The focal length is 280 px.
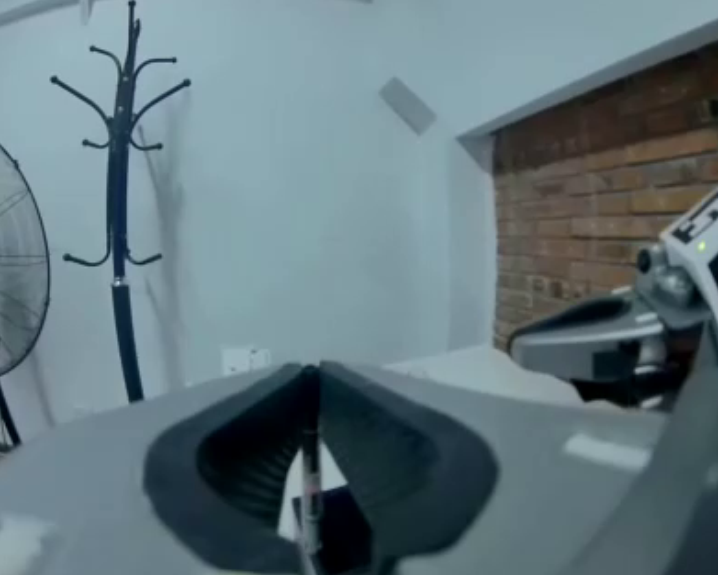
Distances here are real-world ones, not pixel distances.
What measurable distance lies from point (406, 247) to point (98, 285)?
1086 millimetres

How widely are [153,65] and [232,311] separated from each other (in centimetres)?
91.1

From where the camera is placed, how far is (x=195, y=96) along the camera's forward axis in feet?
2.170

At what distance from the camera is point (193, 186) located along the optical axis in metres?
0.727

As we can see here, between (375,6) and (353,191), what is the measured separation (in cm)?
81.3

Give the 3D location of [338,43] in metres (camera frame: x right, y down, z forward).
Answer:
(-0.034, -0.898, 0.790)

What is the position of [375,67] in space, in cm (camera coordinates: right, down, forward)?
(9.9, -82.0, 85.8)

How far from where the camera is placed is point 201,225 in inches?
29.94

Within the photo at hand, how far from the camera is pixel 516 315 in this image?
3.034 feet

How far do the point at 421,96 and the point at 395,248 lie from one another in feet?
1.768

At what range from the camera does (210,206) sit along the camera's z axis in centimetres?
75.9

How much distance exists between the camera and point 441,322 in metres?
1.009

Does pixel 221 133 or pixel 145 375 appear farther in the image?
pixel 145 375

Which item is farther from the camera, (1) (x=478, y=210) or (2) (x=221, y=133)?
(1) (x=478, y=210)

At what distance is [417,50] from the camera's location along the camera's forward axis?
0.768 m

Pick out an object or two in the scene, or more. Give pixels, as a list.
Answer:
- pen (307, 469)

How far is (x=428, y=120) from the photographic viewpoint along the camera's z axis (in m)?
0.875
